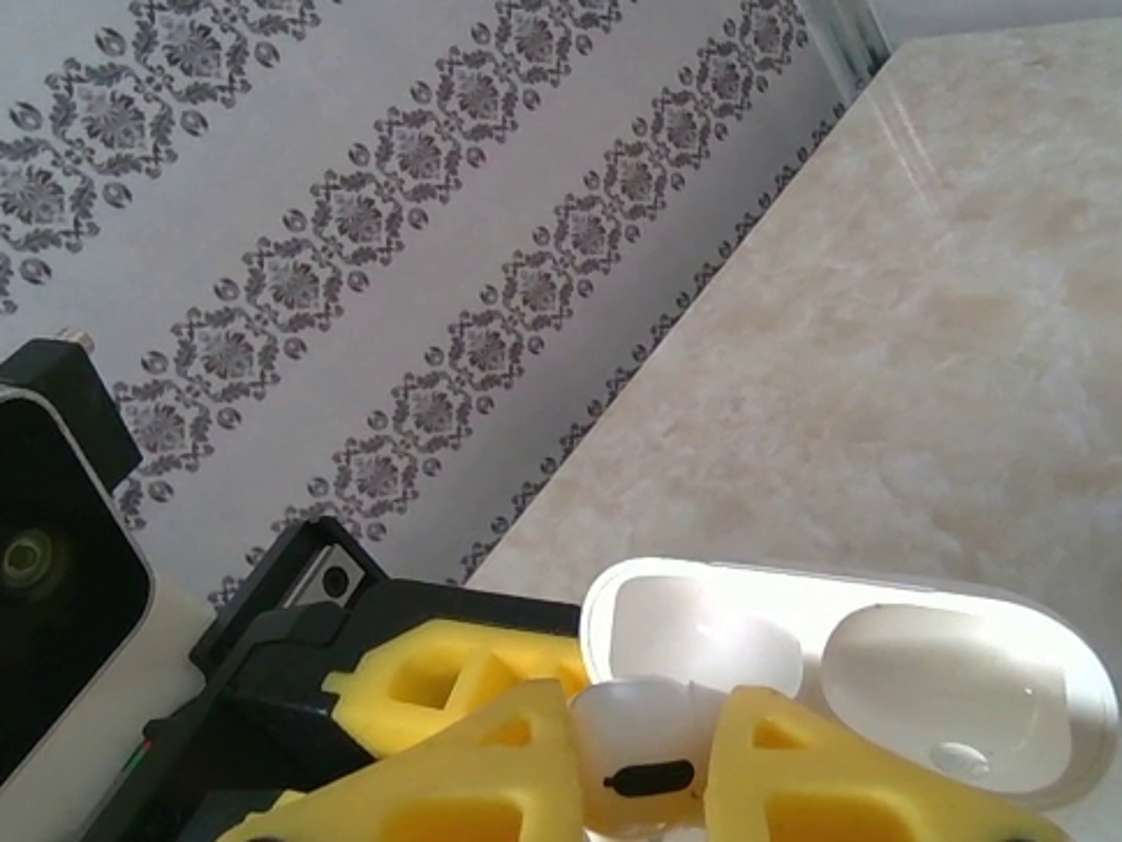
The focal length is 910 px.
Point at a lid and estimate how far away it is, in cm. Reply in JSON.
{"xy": [958, 676], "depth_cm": 9.3}
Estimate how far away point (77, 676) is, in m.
0.119
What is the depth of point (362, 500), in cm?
64.3
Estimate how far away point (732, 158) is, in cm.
77.1
